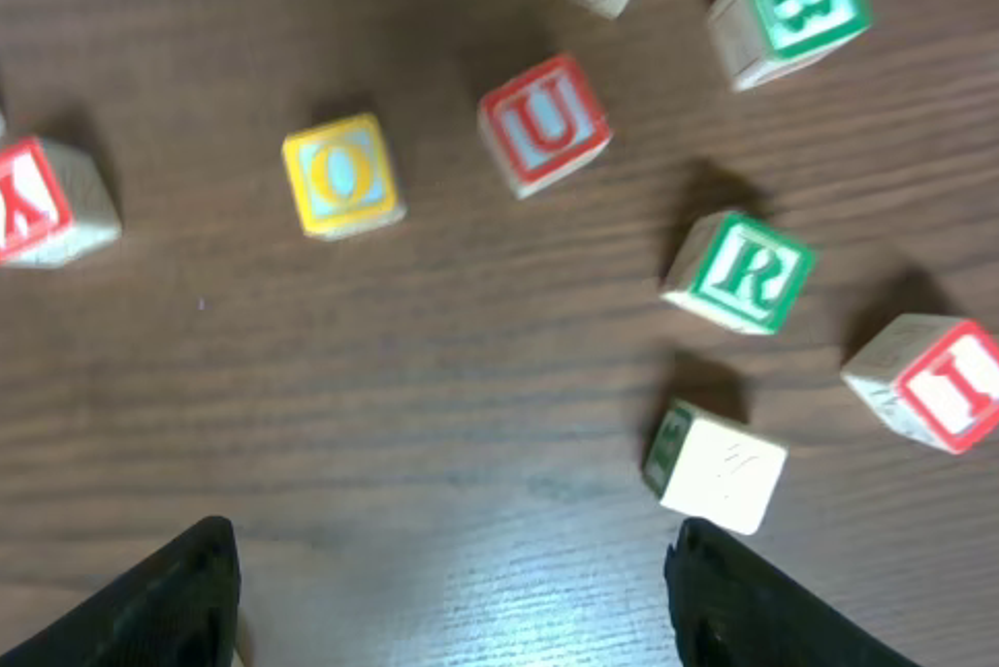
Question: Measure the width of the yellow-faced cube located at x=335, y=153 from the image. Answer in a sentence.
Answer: To fit around the yellow-faced cube located at x=335, y=153, the fingers should spread 30 millimeters.

